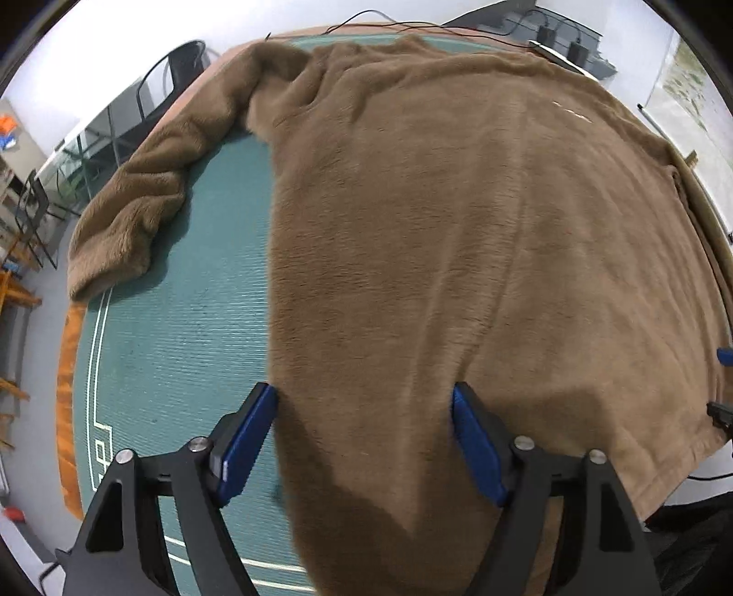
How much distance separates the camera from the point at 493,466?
0.214 feet

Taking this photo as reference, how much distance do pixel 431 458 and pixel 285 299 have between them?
0.098 meters

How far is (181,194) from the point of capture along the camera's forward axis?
0.580ft

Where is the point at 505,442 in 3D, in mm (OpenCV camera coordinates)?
(44, 39, 71)

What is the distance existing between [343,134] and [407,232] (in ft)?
0.315

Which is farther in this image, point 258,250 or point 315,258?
point 258,250

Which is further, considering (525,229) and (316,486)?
(525,229)

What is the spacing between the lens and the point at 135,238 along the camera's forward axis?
144 millimetres

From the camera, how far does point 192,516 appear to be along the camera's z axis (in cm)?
4.2

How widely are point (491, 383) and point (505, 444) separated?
4.6cm

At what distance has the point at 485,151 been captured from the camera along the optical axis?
16.4 cm

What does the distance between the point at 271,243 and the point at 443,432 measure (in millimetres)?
125

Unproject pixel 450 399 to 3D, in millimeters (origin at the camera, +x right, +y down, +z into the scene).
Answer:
(38, 36, 111)

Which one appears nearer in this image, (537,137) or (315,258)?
(315,258)

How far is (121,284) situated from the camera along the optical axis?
16.0 centimetres

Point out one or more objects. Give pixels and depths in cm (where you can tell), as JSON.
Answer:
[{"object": "green mat", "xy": [183, 344], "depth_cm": 14.1}, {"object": "black chair", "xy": [174, 68]}, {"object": "brown fleece sweater", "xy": [458, 220], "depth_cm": 14.1}]

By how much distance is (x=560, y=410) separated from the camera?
0.104 meters

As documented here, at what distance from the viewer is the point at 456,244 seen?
0.447 feet
